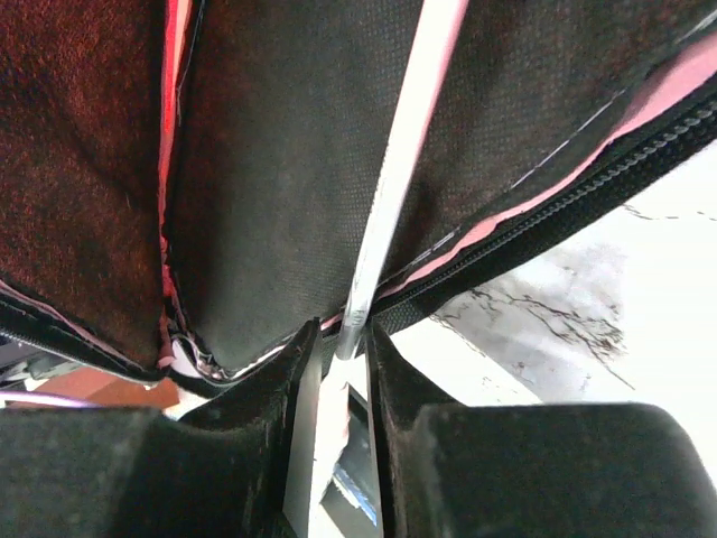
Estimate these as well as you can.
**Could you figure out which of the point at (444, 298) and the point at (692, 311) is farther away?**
The point at (444, 298)

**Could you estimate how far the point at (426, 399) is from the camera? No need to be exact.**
Roughly 81 mm

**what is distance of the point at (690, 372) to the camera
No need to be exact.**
Roughly 99 mm

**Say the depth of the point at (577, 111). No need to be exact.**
Roughly 91 mm

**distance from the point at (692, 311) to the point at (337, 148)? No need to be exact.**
Roughly 104 mm

